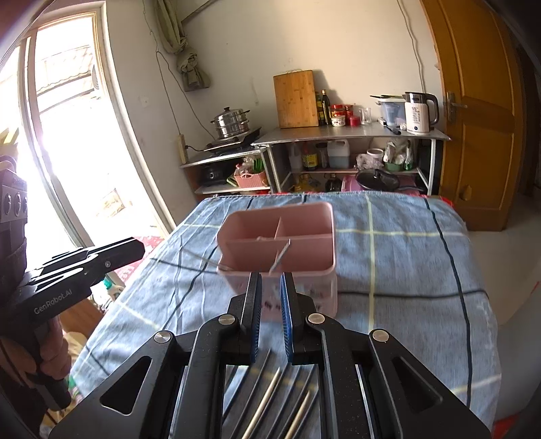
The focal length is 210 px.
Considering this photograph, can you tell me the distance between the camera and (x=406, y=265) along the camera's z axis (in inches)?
11.85

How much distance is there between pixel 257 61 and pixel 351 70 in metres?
0.73

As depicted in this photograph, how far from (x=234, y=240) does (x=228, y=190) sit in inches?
51.27

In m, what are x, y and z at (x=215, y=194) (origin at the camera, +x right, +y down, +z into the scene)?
(-0.464, -0.282, 1.740)

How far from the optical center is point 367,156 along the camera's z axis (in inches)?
51.57

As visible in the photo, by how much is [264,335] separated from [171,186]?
147.1 centimetres

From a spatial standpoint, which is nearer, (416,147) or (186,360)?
(186,360)

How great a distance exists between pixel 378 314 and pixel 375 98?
132.2 cm

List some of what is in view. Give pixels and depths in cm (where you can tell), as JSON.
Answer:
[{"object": "bright window", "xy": [68, 152]}, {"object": "pink divided utensil holder", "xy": [304, 256], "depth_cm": 26.3}]

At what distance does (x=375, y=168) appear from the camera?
1274mm

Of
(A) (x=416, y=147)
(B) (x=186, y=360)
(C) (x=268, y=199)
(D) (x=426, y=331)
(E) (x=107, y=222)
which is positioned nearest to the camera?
(B) (x=186, y=360)

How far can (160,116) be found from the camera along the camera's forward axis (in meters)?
1.25

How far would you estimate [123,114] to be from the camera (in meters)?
1.01

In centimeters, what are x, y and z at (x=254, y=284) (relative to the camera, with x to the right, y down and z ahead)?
(-0.8, 3.0, 10.6)

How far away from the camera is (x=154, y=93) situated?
1.14 m

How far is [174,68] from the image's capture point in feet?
4.00

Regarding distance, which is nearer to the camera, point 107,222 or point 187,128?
point 187,128

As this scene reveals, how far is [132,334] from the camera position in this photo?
0.31m
